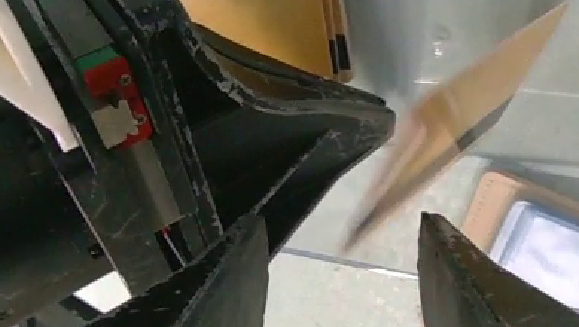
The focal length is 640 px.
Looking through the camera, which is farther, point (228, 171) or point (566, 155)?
point (566, 155)

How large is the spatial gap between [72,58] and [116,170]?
0.075 ft

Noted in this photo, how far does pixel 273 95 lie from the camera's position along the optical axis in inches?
6.73

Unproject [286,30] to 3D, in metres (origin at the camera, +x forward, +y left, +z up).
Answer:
(0.222, 0.001, 0.046)

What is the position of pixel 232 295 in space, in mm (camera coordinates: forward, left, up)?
(98, 8, -20)

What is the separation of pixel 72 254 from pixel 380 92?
12.5cm

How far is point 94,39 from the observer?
0.384ft

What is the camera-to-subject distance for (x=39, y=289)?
14.5 centimetres

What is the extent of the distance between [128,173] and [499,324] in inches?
3.04

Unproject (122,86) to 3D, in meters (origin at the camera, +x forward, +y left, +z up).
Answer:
(0.118, 0.030, 0.014)

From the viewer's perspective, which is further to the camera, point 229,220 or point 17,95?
point 229,220

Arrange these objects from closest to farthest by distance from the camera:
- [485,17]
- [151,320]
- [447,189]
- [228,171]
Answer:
1. [151,320]
2. [228,171]
3. [485,17]
4. [447,189]

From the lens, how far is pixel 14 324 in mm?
149

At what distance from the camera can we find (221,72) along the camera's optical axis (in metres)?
0.140

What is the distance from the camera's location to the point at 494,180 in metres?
0.225

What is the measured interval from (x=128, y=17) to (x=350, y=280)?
0.200 meters

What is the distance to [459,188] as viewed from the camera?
23.6 centimetres

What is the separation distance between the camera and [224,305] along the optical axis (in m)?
0.094

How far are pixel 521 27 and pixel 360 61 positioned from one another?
59 millimetres

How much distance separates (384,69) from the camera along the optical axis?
223 millimetres

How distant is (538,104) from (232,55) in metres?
0.099

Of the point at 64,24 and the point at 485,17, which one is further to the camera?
the point at 485,17

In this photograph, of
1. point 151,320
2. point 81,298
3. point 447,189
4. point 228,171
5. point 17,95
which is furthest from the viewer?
point 81,298
